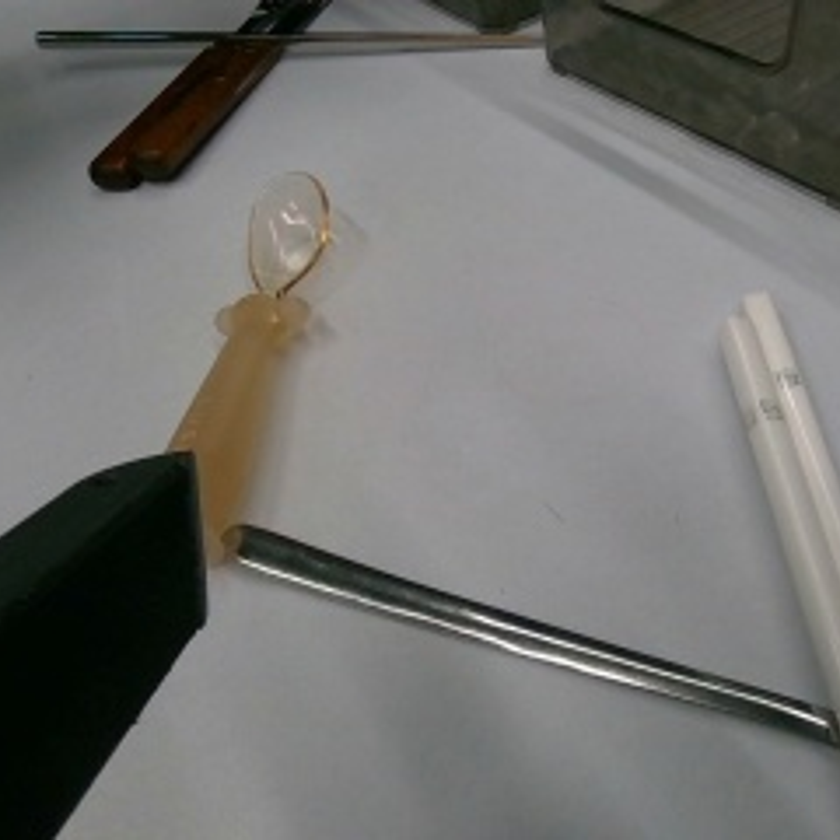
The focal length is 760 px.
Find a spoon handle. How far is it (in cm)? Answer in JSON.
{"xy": [218, 432], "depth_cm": 17.5}
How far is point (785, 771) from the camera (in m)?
0.12
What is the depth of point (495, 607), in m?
0.15
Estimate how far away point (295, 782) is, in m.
0.13
